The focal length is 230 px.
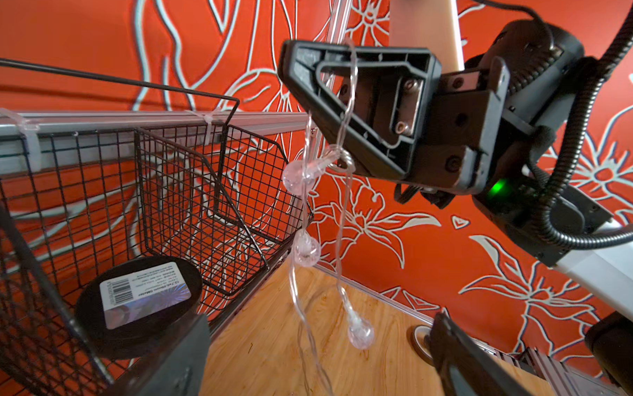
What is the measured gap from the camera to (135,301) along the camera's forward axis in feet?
0.608

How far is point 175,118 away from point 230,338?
1.334 ft

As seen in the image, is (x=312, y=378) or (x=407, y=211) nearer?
(x=312, y=378)

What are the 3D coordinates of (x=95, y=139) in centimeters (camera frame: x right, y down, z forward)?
(-17.2, -4.3, 18.5)

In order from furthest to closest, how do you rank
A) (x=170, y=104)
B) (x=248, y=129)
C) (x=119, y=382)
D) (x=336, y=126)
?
(x=248, y=129), (x=170, y=104), (x=336, y=126), (x=119, y=382)

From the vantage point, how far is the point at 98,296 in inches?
7.17

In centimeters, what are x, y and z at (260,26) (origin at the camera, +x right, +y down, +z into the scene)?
(-8.3, -24.1, 34.8)

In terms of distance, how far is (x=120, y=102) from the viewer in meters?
0.217

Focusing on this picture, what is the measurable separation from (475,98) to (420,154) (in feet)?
0.112

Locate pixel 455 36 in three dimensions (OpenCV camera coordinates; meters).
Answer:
(0.082, -0.089, 0.135)

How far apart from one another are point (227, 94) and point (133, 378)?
0.337 m

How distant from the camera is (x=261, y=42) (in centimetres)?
36.0

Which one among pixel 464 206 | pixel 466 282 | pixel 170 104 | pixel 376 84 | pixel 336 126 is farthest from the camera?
pixel 466 282

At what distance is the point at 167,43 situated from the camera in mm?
236

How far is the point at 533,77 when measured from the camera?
0.155 meters

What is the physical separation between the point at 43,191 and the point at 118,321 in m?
0.115

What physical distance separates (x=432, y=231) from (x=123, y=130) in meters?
0.669

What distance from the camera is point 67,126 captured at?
6.58 inches

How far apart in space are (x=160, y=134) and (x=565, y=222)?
14.25 inches

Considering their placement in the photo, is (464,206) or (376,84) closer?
(376,84)

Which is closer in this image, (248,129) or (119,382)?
(119,382)

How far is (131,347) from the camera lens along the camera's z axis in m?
0.166

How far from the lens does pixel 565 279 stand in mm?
562
